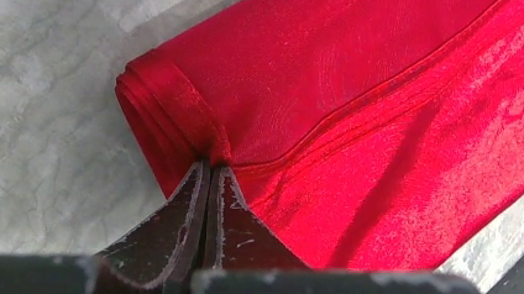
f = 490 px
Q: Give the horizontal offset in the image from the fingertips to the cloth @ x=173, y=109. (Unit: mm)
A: Left 11 mm
